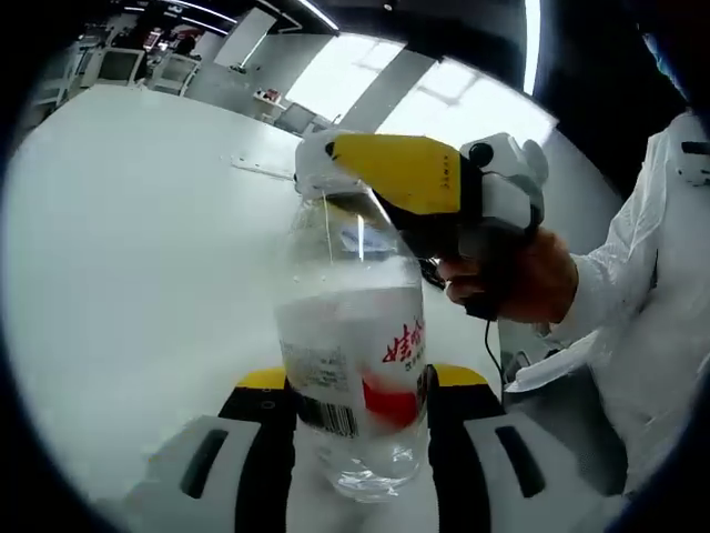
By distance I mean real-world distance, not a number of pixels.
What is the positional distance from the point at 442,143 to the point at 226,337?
163 mm

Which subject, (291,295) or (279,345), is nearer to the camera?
(291,295)

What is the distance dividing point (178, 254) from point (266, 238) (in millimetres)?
110

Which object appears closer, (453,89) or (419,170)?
(419,170)

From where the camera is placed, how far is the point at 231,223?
222mm

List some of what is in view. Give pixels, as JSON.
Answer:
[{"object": "white table", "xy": [133, 244]}, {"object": "clear plastic water bottle", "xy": [353, 355]}, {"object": "white coat", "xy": [655, 289]}]

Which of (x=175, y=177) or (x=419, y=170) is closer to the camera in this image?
(x=419, y=170)

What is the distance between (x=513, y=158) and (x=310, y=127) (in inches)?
132.68

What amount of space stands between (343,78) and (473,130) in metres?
2.27

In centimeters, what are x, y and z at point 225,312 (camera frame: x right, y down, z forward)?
(-9.8, 3.5, 14.5)

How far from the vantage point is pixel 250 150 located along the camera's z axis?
0.43 meters

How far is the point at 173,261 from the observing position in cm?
13.9

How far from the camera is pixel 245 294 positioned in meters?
0.17

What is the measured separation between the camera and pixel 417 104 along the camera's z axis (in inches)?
94.91

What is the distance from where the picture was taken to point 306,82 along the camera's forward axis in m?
3.23

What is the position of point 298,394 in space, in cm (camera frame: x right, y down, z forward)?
(-2.5, 5.2, 8.0)

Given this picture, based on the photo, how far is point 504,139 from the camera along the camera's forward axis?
0.14m

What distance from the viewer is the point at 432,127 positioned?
7.791ft
